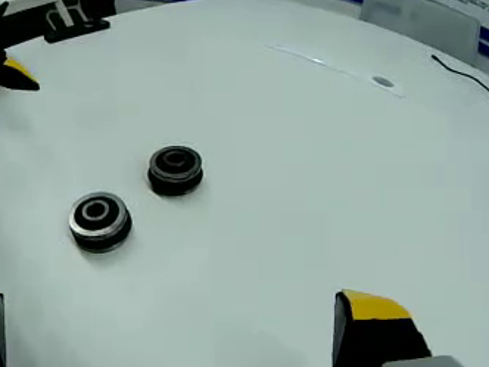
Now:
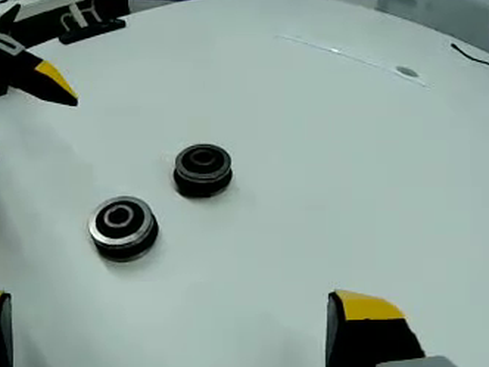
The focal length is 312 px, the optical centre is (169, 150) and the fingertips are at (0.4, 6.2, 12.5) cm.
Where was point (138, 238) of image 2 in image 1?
[112, 231]
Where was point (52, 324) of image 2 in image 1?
[30, 312]
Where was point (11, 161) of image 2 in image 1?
out of view
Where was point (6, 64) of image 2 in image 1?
out of view
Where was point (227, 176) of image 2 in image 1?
[198, 176]
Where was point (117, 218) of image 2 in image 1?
[94, 212]
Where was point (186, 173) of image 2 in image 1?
[159, 172]
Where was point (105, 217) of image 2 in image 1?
[83, 210]
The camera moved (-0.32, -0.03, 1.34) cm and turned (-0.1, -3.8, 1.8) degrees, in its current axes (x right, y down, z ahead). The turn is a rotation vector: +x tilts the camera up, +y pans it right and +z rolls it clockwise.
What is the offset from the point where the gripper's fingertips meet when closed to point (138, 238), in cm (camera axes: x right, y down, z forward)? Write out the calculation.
Match in image 1: (112, 231)
Lens distortion: small
Corrected for the turn = (112, 231) rotated by (0.1, 3.8, -1.8) degrees = (136, 231)
Parallax in y = 231 - 238 = -7 px, too small to triangulate
Depth by eye ≈ 17.9 cm
Right of the camera ≈ -1.8 cm
Down from the camera ≈ 5.2 cm
From the fingertips = (right, down, depth) - fingertips = (-1.8, 5.2, 17.9) - (0.4, 6.2, 12.5) = (-2.2, -1.0, 5.4) cm
Is that point where the fingertips would close? no
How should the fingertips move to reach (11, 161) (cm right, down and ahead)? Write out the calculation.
Match in image 1: out of view, so can't triangulate
Depth by eye ≈ 28.5 cm
Right of the camera ≈ -15.9 cm
Down from the camera ≈ 1.1 cm
From the fingertips = (right, down, depth) - fingertips = (-15.9, 1.1, 28.5) - (0.4, 6.2, 12.5) = (-16.3, -5.1, 16.0) cm
Is that point where the fingertips would close? no
